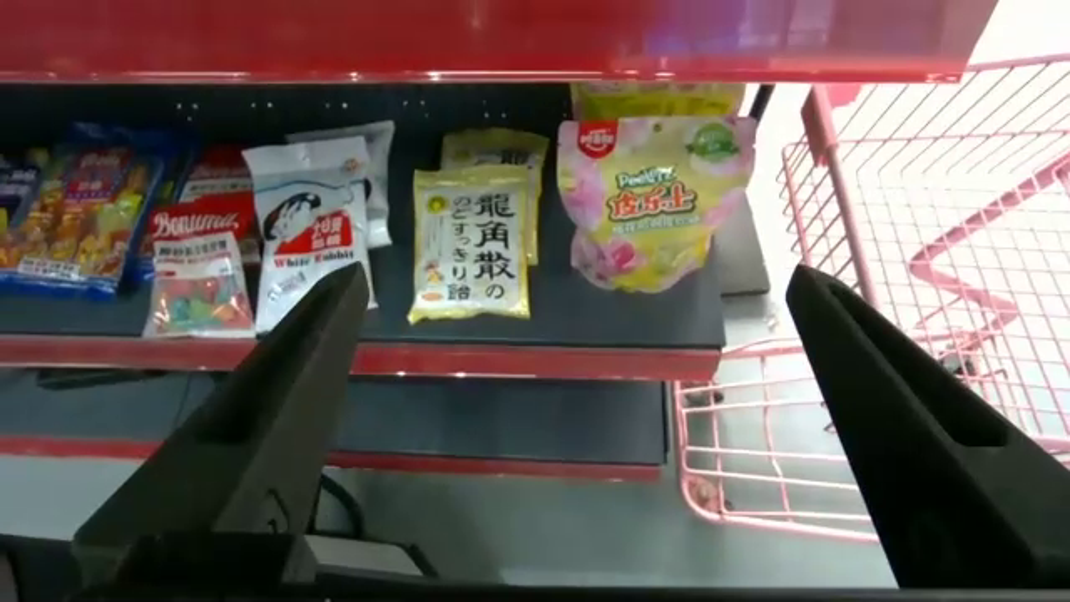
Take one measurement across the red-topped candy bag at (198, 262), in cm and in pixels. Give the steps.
Physical span ≈ 16.0 cm
Endpoints: (198, 199), (198, 336)
Span in the image = 336 - 199 = 137 px
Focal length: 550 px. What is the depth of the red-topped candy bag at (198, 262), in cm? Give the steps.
Depth = focal length × physical span / span in the image = 550 × 16.0 / 137 = 64.2 cm
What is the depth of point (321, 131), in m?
0.686
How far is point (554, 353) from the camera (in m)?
0.590
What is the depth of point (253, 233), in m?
0.622
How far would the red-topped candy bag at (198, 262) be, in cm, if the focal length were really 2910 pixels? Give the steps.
Depth = focal length × physical span / span in the image = 2910 × 16.0 / 137 = 339.9 cm
